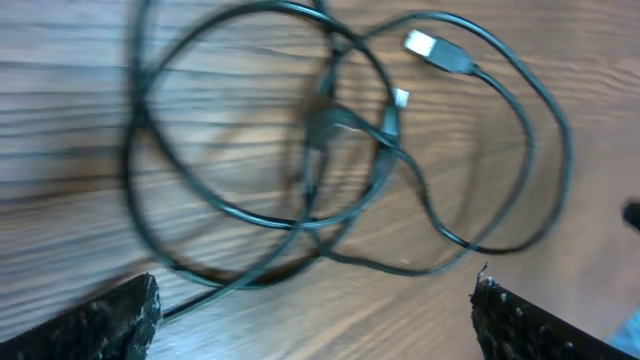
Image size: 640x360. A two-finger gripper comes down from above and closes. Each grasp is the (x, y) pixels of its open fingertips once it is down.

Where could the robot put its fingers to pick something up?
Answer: [[455, 88], [466, 47]]

